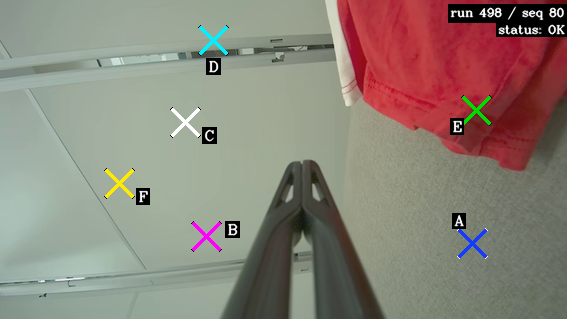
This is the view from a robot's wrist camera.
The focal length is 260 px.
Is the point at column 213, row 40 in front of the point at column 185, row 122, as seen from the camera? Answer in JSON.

{"estimate": true}

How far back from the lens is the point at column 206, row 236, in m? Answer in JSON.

{"estimate_m": 1.197}

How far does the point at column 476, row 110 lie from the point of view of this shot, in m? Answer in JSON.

{"estimate_m": 0.110}

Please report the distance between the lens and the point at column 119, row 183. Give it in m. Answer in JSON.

{"estimate_m": 0.980}

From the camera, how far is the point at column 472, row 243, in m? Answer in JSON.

{"estimate_m": 0.183}

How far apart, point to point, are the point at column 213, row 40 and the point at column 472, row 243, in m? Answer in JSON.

{"estimate_m": 0.752}

